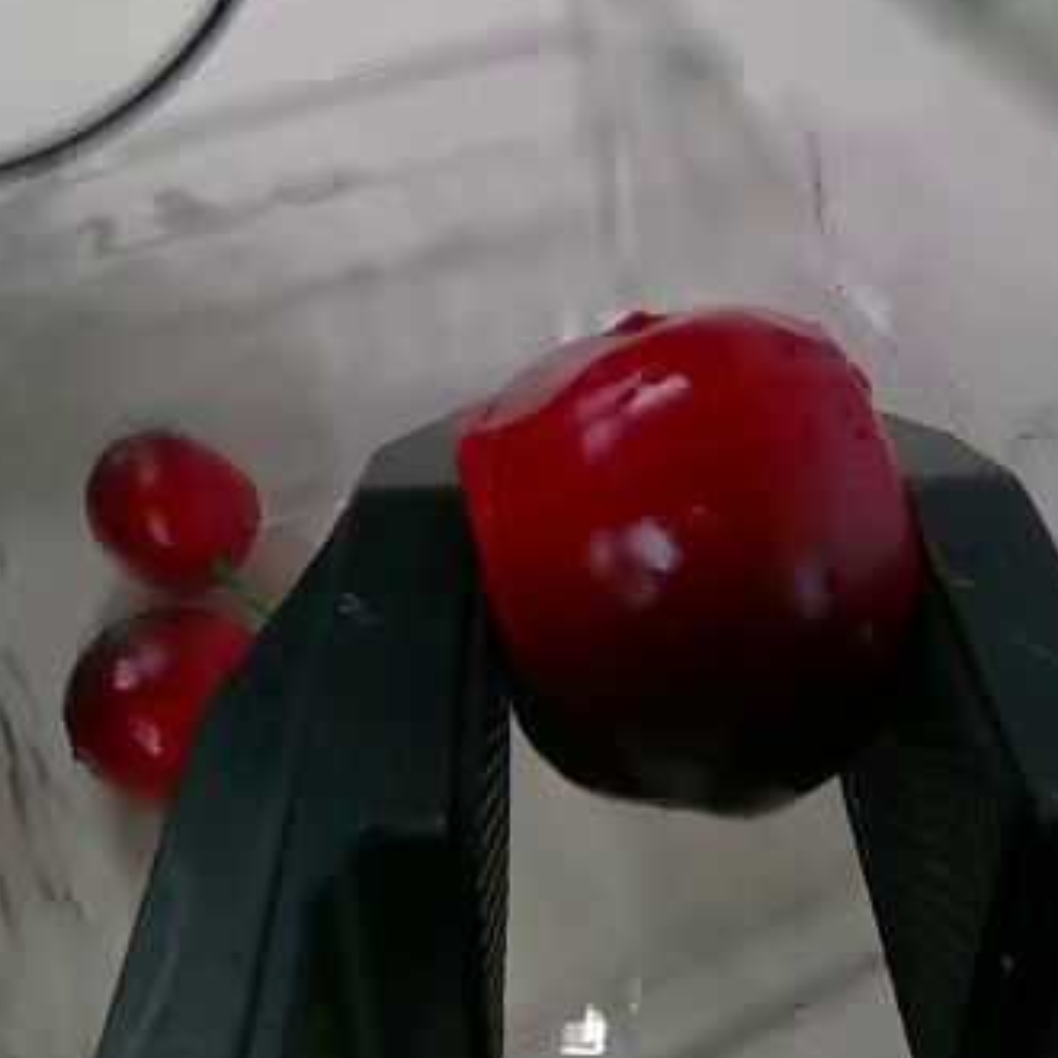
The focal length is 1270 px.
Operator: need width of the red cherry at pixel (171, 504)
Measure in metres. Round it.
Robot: 0.03
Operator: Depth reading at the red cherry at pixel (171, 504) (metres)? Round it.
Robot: 0.22
